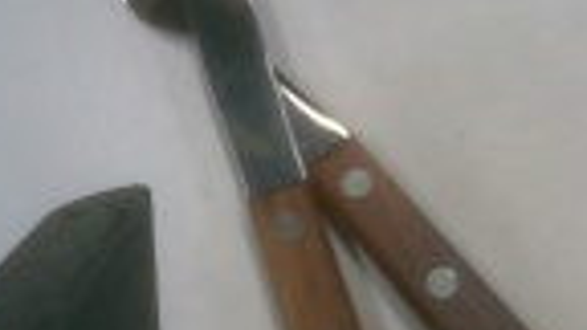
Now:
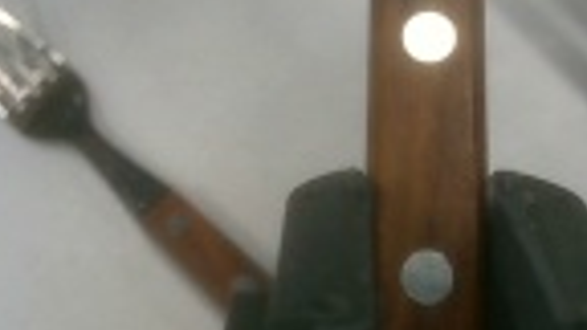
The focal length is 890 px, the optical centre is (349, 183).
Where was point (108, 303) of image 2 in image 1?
[250, 255]
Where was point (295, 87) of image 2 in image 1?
[501, 31]
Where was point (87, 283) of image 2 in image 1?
[224, 224]
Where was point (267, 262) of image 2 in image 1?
[456, 243]
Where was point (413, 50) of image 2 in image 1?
moved
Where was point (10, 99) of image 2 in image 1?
out of view
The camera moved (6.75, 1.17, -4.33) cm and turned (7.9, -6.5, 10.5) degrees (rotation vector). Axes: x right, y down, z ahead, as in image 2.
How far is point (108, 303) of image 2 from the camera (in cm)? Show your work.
Match in image 1: (250, 255)
Lens distortion: small
With the camera's turn undone = (250, 255) rotated by (-7.9, 6.5, -10.5) degrees = (376, 387)
Shift in x = 376 - 108 = 268 px
Pixels from centre = 376 - 349 = 27 px
Depth = (focal length · move right - pixels from centre · move ahead) / shift = (890 · 6.75 - 27 · (-4.33)) / 268 = (6007.5 - (-116.91)) / 268 = 6124.41 / 268 = 22.9 cm
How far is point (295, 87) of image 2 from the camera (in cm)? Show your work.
Match in image 1: (501, 31)
Lens distortion: small
With the camera's turn undone = (501, 31) rotated by (-7.9, 6.5, -10.5) degrees = (584, 118)
Shift in x = 584 - 295 = 289 px
Pixels from centre = 584 - 349 = 235 px
Depth = (focal length · move right - pixels from centre · move ahead) / shift = (890 · 6.75 - 235 · (-4.33)) / 289 = (6007.5 - (-1017.55)) / 289 = 7025.05 / 289 = 24.3 cm
